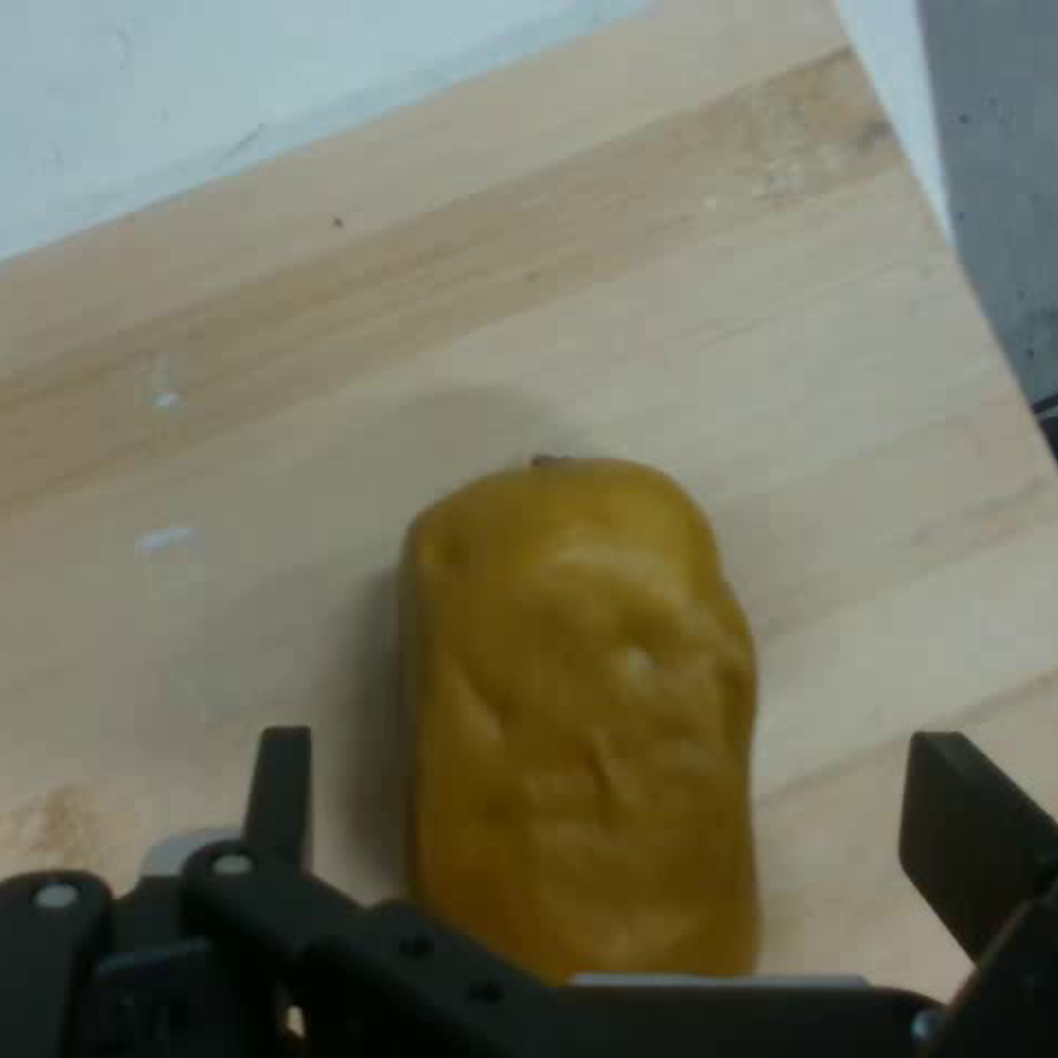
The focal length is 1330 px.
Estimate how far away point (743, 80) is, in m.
0.25
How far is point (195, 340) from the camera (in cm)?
23.6
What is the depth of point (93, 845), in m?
0.23
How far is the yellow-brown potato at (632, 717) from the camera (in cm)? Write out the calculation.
Real size ≈ 4.8 cm
Edge pixels: (416, 725), (753, 713)
Size in the image = sqrt((753 - 416)^2 + (725 - 713)^2) = 337 px
Distance from the camera = focal length * real size / size in the image = 1330 * 4.8 / 337 = 18.9 cm
